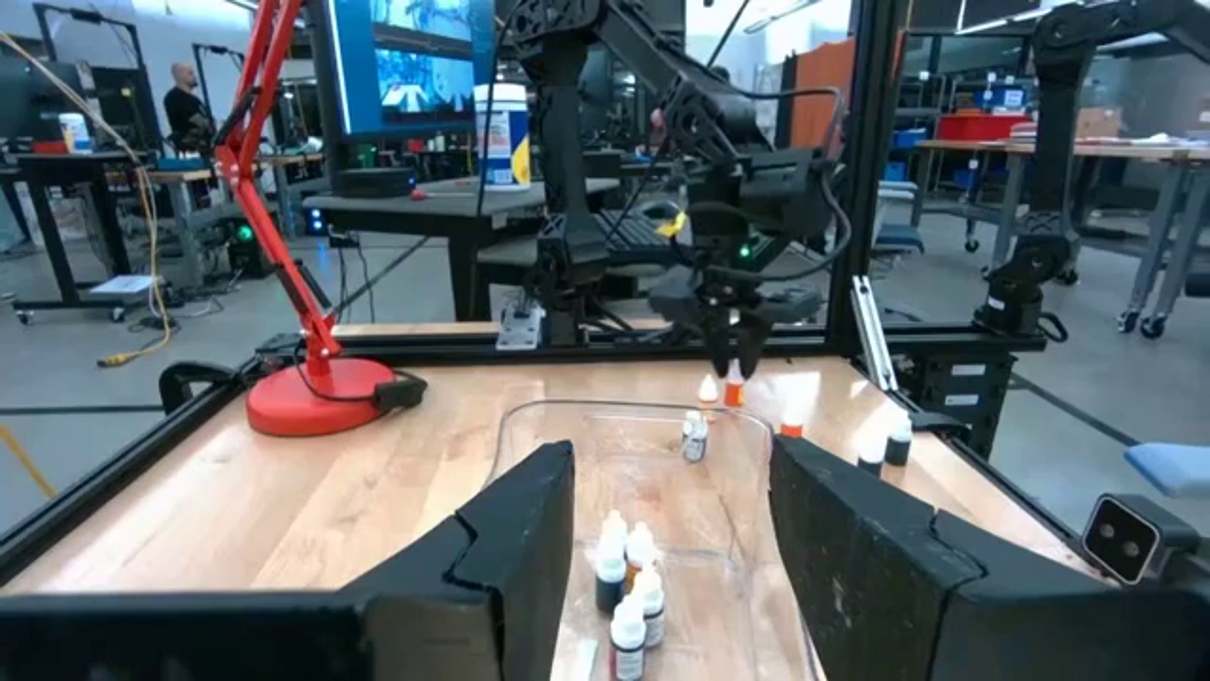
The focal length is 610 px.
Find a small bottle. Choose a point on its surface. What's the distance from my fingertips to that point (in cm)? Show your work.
Where the fingertips would meet: at (667, 454), depth ≈ 11.0 cm
Small bottle: at (611, 547), depth ≈ 39.6 cm
Ahead = object depth - fingertip depth = 39.6 - 11.0 = 28.6 cm
Right of the fingertips ≈ -0.9 cm
Down from the fingertips ≈ 11.1 cm
Straight-line distance = √(ahead² + right² + down²) = √(28.6² + (-0.9)² + 11.1²) = 30.7 cm
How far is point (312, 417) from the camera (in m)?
0.573
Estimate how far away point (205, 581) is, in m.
0.396
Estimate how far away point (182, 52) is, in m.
4.434
